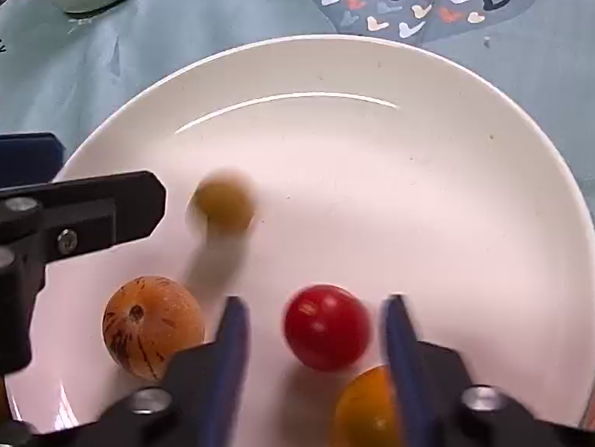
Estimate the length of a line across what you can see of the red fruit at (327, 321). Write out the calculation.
Real span ≈ 3.2 cm
Edges: (327, 284), (327, 372)
Span in pixels = 372 - 284 = 88 px
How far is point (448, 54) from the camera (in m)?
0.27
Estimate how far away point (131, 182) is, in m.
0.12
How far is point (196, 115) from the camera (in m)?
0.25
